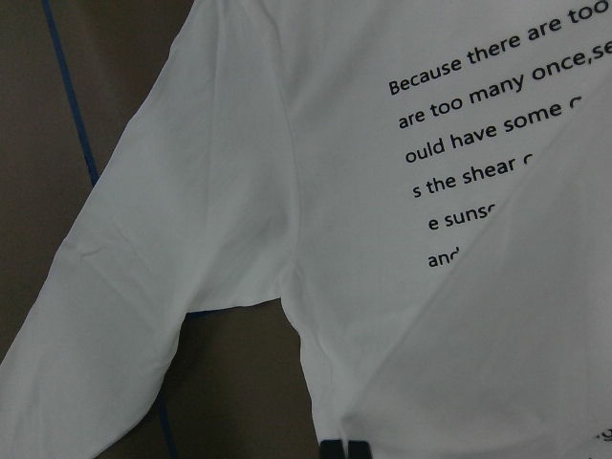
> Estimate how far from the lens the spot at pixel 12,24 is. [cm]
45cm
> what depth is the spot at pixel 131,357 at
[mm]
397mm
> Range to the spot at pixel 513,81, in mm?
256mm
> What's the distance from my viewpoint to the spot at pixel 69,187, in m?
0.42m
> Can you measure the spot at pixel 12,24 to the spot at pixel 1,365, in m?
0.36m
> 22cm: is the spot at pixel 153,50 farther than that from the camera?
Yes
